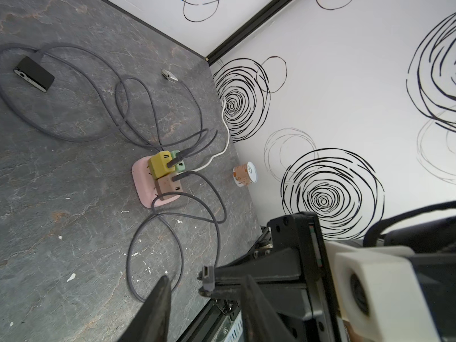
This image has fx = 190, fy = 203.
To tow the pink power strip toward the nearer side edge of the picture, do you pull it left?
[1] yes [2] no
[1]

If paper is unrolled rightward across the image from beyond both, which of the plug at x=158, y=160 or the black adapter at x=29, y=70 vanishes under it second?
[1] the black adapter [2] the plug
[2]

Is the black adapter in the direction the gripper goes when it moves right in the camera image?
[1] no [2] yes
[1]

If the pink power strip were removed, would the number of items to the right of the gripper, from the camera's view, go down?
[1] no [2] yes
[1]

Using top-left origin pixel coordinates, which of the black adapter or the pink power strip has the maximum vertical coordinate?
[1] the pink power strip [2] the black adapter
[1]

